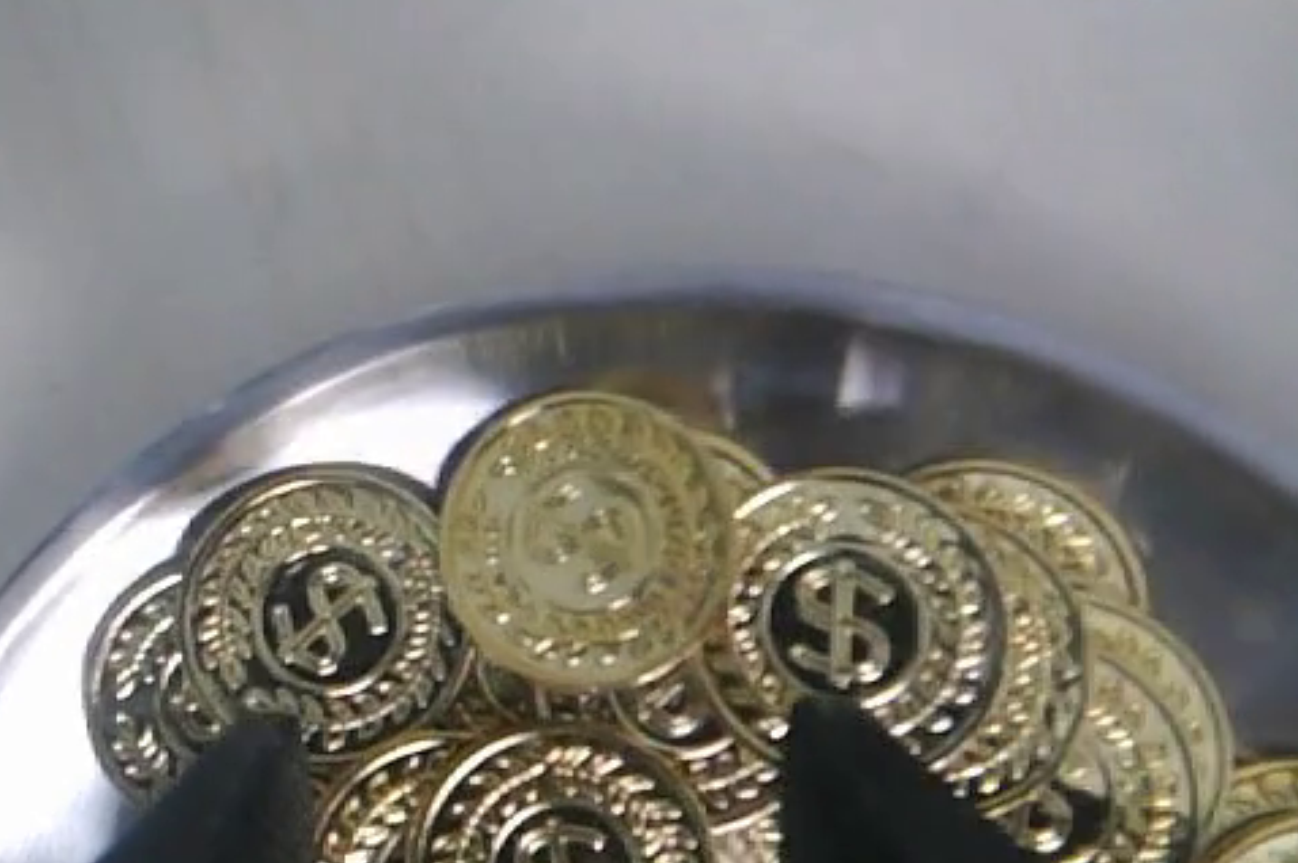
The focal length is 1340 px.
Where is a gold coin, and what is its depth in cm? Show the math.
Location: (587, 514)
Opposite edges: (585, 394), (585, 687)
Size in pixels = 687 − 394 = 293 px
Actual size ≈ 3.3 cm
Distance from the camera = focal length × actual size / size in pixels = 1340 × 3.3 / 293 = 15.1 cm
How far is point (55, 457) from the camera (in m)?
0.171
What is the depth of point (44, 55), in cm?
17.8
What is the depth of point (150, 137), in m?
0.175
